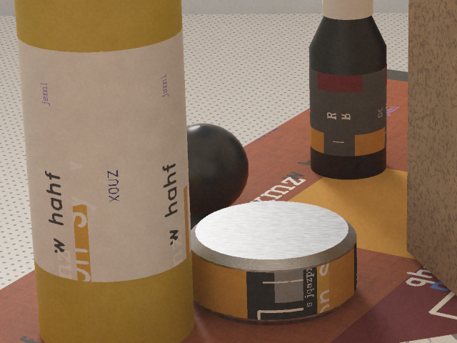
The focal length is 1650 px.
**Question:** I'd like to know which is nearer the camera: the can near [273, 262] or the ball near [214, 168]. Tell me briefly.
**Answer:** The can.

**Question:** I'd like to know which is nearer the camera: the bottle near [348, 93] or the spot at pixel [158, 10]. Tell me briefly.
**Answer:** The spot at pixel [158, 10].

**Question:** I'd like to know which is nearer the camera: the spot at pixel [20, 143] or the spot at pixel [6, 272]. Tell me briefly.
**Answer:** The spot at pixel [6, 272].

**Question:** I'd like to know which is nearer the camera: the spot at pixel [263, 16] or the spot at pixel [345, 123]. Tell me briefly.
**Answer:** The spot at pixel [345, 123].

